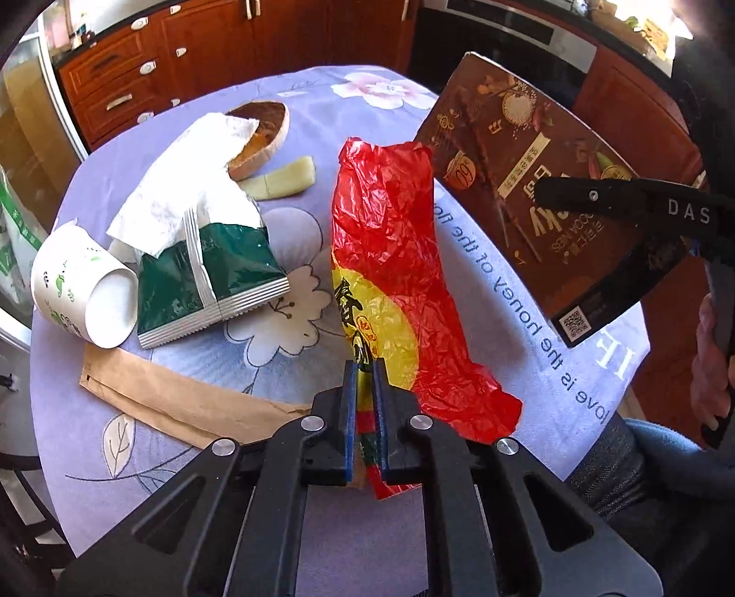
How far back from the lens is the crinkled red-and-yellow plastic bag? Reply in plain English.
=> 152 millimeters, roughly.
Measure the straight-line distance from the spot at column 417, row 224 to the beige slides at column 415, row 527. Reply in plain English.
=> The camera can't see the beige slides from here.
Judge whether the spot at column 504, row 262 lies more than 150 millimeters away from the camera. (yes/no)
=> yes
